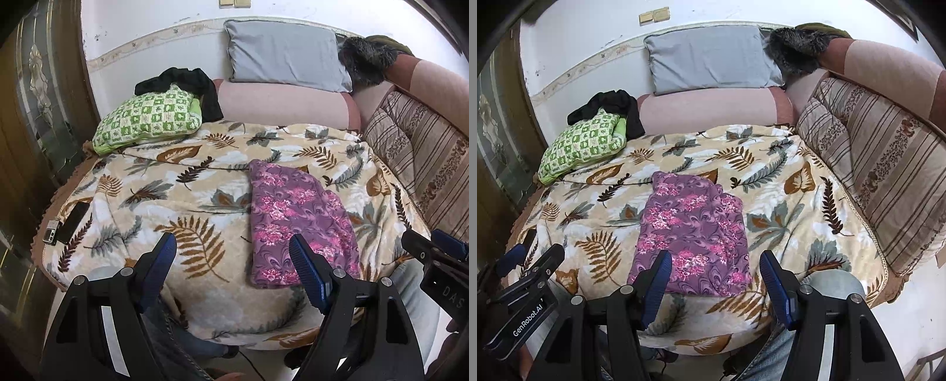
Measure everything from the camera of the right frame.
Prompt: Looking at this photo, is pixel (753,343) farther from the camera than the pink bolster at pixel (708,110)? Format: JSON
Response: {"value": false}

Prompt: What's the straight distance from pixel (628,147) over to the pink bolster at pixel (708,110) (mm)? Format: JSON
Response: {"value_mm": 401}

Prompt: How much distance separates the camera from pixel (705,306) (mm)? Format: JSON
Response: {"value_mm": 293}

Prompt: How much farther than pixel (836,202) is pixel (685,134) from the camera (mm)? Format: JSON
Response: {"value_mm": 322}

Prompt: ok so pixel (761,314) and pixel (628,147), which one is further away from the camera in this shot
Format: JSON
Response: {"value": "pixel (628,147)"}

